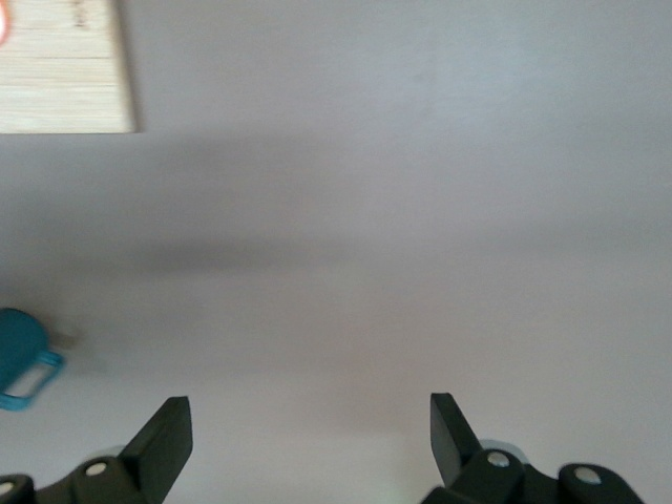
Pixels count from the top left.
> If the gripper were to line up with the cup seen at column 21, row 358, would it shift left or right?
left
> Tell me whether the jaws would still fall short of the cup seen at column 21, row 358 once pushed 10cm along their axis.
yes
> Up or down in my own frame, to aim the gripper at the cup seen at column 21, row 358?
down
